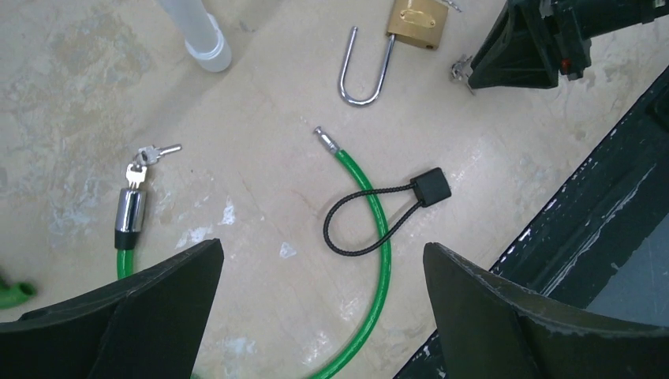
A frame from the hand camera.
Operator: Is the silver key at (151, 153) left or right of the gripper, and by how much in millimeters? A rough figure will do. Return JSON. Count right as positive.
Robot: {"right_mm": -178}
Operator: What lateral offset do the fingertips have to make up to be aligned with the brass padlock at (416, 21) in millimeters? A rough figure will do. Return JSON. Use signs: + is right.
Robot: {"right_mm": 88}
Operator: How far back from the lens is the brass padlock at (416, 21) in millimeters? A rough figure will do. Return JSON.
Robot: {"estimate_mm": 348}
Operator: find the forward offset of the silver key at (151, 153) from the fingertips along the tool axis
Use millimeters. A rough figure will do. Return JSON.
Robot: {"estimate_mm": 172}
